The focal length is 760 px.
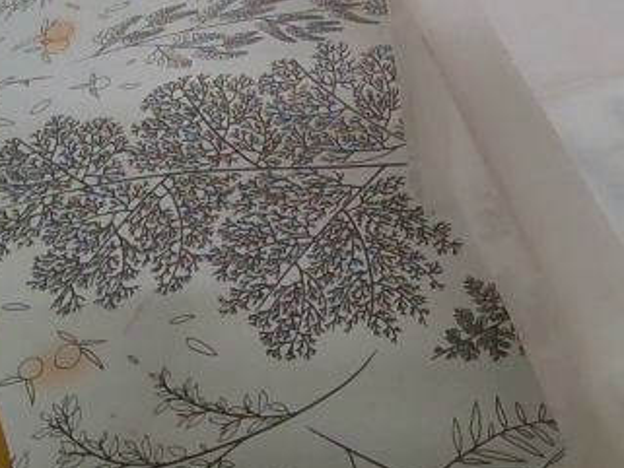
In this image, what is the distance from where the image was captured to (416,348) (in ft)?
0.573

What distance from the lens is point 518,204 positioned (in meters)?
0.098

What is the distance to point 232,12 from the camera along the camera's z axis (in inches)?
10.15

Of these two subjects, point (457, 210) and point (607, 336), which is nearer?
point (607, 336)

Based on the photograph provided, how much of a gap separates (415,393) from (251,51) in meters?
0.128

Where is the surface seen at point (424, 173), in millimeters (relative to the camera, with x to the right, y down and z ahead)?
(30, -16, 198)

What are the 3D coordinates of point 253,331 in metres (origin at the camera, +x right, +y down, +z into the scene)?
(-0.014, 0.023, 0.186)

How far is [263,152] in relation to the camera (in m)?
0.218

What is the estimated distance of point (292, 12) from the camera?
0.252 meters

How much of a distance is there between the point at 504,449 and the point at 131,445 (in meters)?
0.081

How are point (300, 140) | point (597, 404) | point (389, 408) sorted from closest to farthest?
1. point (597, 404)
2. point (389, 408)
3. point (300, 140)

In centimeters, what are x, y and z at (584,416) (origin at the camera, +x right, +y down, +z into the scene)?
(3.2, 2.1, 8.8)

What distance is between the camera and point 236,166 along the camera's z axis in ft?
0.711

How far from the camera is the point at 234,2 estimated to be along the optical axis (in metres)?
0.261

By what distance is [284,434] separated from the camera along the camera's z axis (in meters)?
0.170

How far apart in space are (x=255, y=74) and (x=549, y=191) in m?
0.154

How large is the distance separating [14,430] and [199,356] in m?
0.044

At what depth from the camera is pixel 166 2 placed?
0.268 metres

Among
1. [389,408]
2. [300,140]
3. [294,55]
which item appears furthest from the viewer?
[294,55]

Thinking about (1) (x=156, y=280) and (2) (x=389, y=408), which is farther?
(1) (x=156, y=280)

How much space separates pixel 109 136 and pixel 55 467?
99 millimetres

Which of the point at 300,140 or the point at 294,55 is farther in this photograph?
the point at 294,55

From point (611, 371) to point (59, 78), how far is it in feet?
0.710
